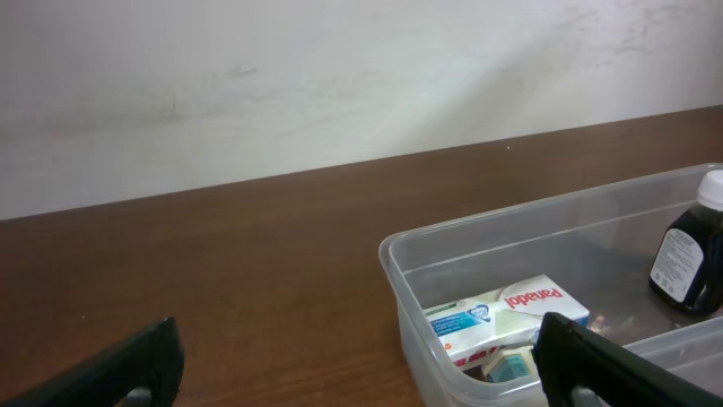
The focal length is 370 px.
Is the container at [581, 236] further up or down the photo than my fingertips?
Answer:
up
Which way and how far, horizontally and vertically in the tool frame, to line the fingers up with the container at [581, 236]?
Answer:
184mm to the right / 87mm down
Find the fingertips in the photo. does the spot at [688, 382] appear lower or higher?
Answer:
lower
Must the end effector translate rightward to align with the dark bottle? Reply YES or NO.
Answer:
YES
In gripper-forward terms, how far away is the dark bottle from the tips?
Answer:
162mm
